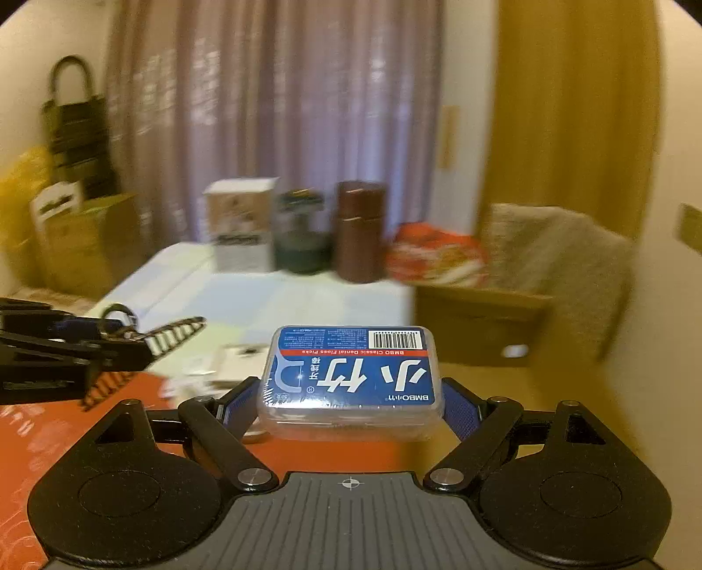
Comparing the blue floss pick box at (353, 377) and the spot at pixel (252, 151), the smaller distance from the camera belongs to the blue floss pick box at (353, 377).
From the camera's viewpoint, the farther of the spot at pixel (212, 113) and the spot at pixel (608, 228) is the spot at pixel (212, 113).
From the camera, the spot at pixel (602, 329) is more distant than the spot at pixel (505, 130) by 10 centimetres.
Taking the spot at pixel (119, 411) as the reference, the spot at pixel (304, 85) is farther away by 117 centimetres.
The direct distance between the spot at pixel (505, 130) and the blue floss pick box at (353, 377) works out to 67 centimetres.
